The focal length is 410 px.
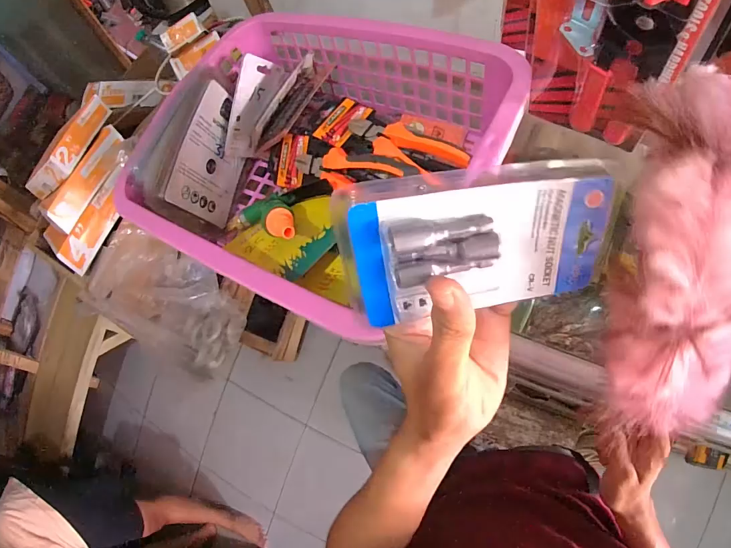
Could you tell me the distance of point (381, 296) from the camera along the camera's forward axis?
18.8 centimetres

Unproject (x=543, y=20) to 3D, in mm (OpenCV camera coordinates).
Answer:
(109, -179, 223)

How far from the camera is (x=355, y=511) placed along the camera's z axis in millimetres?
296

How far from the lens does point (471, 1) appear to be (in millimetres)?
471

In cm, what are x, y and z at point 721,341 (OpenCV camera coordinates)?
(19.2, 3.7, 16.0)

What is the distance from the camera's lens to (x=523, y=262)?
7.40 inches

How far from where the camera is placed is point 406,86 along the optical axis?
0.46 metres

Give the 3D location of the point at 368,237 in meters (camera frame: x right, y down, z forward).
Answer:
(0.001, -0.015, 0.172)

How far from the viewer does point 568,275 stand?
0.637 feet

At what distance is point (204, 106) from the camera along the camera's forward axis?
41.7cm

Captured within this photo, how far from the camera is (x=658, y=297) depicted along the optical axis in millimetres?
151

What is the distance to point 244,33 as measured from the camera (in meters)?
0.46
